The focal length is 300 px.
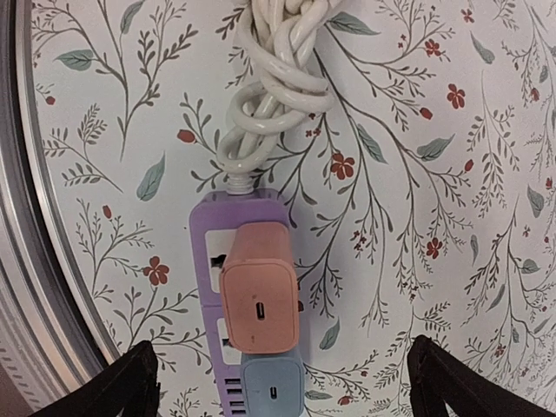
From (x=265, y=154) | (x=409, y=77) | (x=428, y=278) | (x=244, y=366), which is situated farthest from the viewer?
(x=428, y=278)

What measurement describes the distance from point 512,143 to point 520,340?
204mm

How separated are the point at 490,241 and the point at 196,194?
0.214m

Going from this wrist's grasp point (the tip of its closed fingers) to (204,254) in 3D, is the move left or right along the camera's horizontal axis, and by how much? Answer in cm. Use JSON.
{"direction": "left", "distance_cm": 3.8}

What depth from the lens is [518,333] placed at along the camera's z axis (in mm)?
211

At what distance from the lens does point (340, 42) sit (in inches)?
6.12

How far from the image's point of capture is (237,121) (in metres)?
0.133

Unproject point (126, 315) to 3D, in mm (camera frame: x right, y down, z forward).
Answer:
(-107, 76, 179)

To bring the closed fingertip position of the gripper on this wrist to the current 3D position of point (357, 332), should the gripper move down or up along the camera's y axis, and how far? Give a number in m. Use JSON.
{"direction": "down", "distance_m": 0.036}

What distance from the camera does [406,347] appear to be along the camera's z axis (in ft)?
0.653

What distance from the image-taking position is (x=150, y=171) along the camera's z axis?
0.163 metres

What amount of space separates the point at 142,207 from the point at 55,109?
0.093 meters

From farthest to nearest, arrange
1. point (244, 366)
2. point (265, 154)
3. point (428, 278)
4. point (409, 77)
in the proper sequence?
point (428, 278), point (409, 77), point (265, 154), point (244, 366)

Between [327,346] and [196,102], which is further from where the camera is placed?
[327,346]

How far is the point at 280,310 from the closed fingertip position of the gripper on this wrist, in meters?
0.018

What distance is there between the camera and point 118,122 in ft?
0.510

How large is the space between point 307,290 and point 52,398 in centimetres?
27.9

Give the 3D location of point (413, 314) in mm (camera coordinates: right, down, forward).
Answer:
(98, 79, 193)

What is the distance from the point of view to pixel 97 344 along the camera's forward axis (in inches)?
7.93

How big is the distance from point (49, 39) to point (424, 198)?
0.279 m

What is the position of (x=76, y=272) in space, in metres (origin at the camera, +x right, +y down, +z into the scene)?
(-0.153, 0.050, 0.184)

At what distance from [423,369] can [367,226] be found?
10.6 centimetres

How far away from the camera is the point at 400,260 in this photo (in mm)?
184

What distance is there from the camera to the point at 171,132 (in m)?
0.159

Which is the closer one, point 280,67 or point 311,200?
point 280,67

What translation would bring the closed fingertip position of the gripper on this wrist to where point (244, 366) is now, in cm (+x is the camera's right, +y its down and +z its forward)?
(-1.6, 1.3, 1.7)

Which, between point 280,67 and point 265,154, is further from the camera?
point 265,154
